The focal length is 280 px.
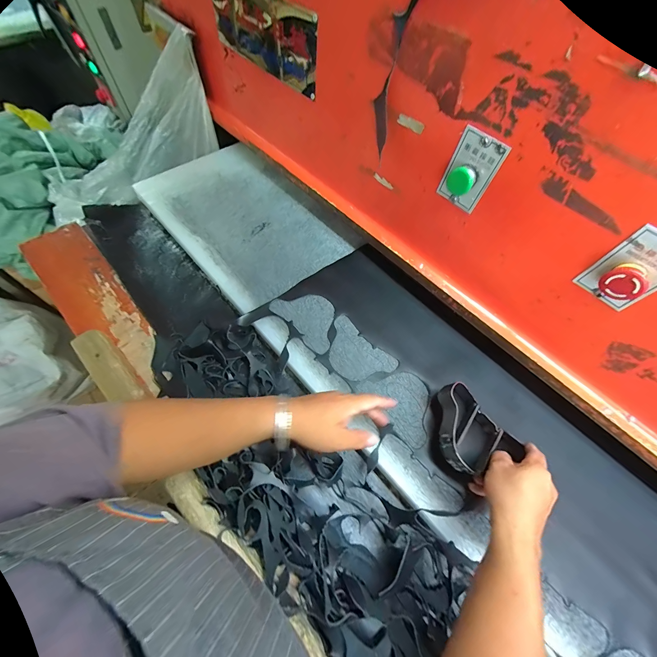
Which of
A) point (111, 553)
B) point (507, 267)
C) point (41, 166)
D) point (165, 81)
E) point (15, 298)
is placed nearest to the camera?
point (111, 553)

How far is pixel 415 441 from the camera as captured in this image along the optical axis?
44.0 cm

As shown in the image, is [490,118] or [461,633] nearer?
[461,633]

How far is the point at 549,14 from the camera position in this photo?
24.3cm

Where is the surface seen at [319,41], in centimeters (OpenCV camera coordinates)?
(-1.3, -42.2, 41.7)

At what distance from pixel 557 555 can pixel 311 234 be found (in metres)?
0.66

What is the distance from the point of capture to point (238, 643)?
18.7 centimetres

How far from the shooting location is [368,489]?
42.6cm

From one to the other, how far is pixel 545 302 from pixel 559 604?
39.0 cm

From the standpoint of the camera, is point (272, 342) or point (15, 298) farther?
point (15, 298)

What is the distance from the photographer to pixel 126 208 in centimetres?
60.8

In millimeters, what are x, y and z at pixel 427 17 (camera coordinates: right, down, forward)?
(106, -332, 303)

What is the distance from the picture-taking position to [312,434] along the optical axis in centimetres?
32.3

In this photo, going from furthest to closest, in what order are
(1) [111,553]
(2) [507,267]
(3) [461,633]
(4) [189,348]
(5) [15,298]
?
(5) [15,298]
(4) [189,348]
(2) [507,267]
(3) [461,633]
(1) [111,553]

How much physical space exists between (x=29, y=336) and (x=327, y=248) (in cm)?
118.3

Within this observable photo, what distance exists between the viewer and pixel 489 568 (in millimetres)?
299

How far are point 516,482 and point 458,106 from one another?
0.45 m

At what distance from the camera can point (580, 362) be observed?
41.2 centimetres

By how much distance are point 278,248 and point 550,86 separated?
1.502ft

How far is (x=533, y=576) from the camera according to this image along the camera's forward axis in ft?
0.92

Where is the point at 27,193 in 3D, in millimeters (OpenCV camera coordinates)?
(-818, -366, 771)

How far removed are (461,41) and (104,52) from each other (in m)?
0.94
